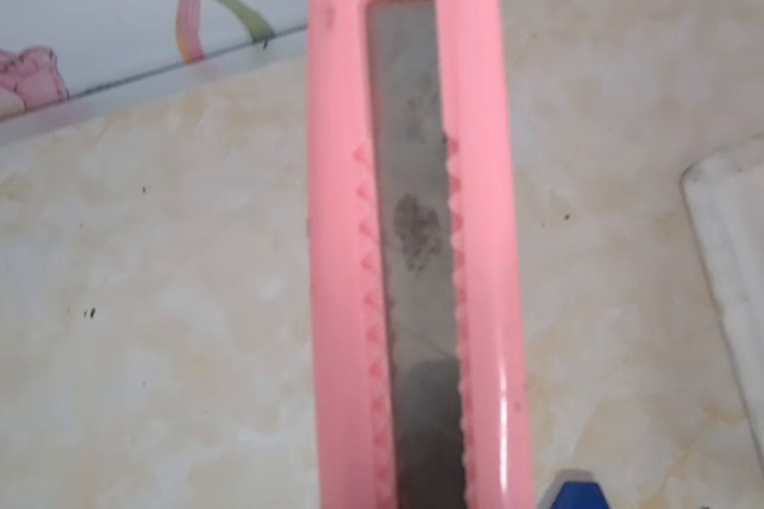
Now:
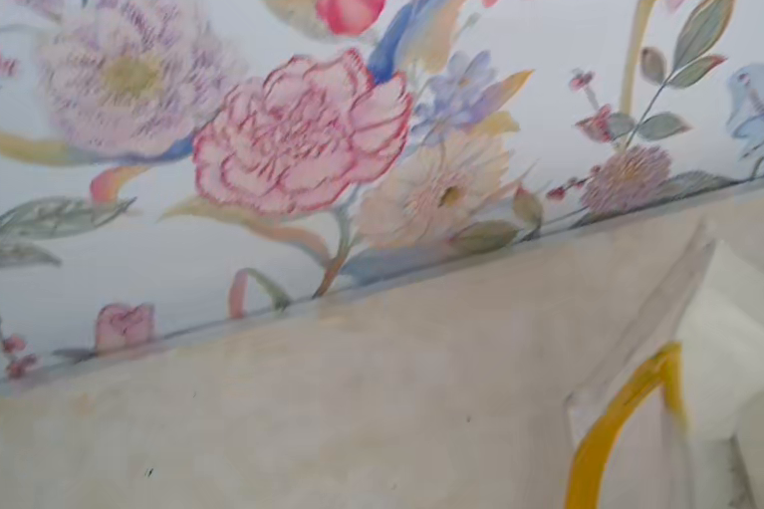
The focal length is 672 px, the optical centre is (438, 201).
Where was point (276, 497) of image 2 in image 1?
[290, 344]
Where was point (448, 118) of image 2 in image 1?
out of view
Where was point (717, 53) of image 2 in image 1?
out of view
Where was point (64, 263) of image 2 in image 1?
out of view
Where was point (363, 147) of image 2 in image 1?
out of view
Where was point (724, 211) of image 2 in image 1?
out of view
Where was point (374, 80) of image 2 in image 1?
out of view
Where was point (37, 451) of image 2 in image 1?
out of view
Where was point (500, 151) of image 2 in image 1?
out of view
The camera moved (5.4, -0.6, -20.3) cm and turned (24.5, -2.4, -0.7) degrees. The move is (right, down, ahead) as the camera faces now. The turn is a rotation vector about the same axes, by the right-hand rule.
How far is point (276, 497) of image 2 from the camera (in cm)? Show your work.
In image 1: (290, 344)
Lens distortion: small, but non-square pixels can throw off triangulation
Depth ≈ 46.2 cm
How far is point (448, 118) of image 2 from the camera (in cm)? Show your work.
In image 1: out of view, so can't triangulate
Depth ≈ 50.3 cm
